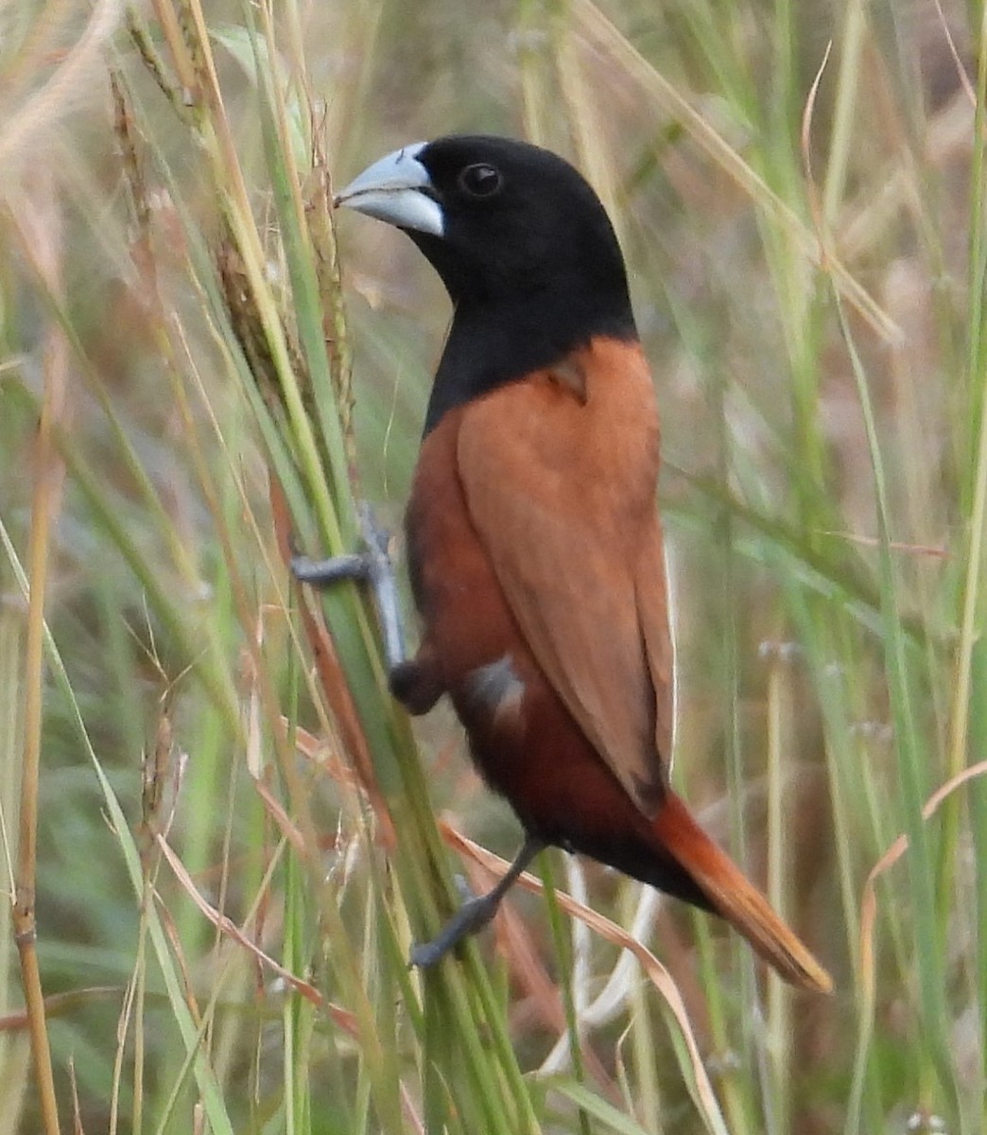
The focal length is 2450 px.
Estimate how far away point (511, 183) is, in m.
0.315
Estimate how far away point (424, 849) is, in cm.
24.2
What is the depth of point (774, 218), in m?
0.295
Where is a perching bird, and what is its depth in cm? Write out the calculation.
Position in the image: (548, 532)
Edges: (466, 143), (793, 981)
Size in pixels = √((793 − 466)² + (981 − 143)²) = 900 px
Physical size ≈ 10.5 cm
Distance = focal length × physical size / size in pixels = 2450 × 10.5 / 900 = 28.6 cm
